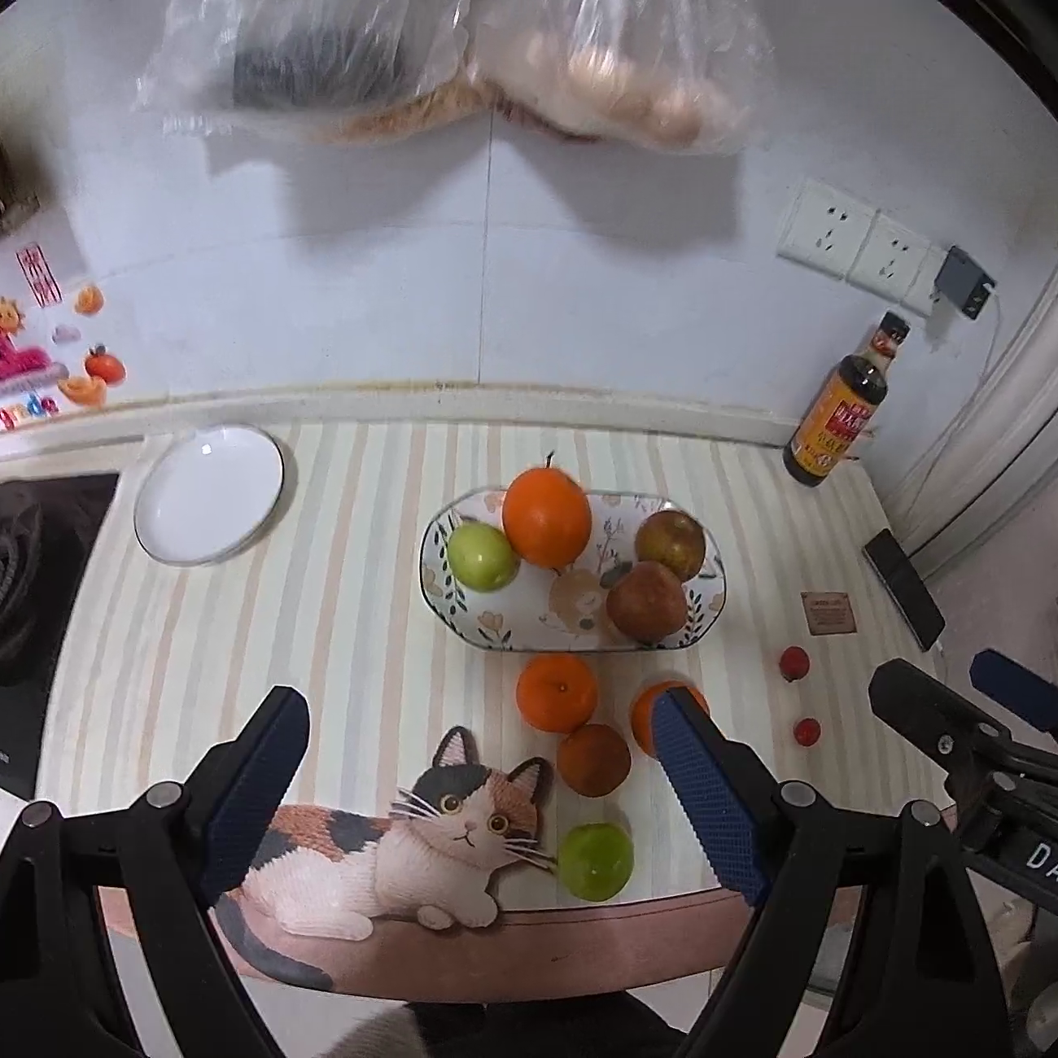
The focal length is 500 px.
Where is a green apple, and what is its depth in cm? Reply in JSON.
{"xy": [484, 563], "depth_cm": 39.5}
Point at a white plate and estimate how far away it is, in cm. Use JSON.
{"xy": [209, 494], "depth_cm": 47.6}
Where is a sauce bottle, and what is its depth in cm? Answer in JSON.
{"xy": [855, 387], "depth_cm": 39.2}
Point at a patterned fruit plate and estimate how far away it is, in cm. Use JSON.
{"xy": [548, 611], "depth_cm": 42.5}
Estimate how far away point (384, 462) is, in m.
0.510
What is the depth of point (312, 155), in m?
0.279
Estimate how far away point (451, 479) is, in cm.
50.1
